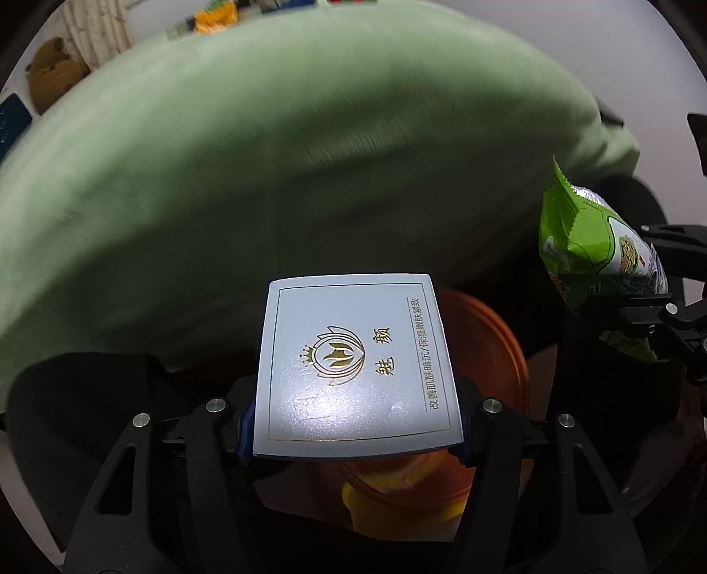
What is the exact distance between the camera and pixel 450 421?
0.246ft

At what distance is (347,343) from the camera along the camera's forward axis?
88 mm

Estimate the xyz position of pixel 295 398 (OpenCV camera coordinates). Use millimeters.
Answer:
(-18, 33, 78)

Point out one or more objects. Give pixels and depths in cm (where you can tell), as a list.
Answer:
- orange bin [495, 349]
- pale box [356, 367]: 8.4 cm

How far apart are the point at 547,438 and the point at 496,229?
19.2 centimetres

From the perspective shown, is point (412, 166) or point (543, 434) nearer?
point (543, 434)

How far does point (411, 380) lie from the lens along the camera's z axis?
0.082 meters

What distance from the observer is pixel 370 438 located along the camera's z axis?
0.072 m

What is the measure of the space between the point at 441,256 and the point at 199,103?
0.203 meters

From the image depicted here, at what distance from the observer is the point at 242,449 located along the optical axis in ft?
0.208

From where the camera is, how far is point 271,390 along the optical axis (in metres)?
0.079

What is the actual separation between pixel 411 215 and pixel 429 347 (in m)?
0.107

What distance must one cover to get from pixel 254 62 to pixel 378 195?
98 millimetres

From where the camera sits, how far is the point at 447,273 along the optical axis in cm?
24.7

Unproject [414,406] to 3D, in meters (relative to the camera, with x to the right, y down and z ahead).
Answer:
(0.019, 0.036, 0.078)

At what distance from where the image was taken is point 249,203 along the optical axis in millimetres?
126

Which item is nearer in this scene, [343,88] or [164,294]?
[343,88]

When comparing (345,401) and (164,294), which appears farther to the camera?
(164,294)
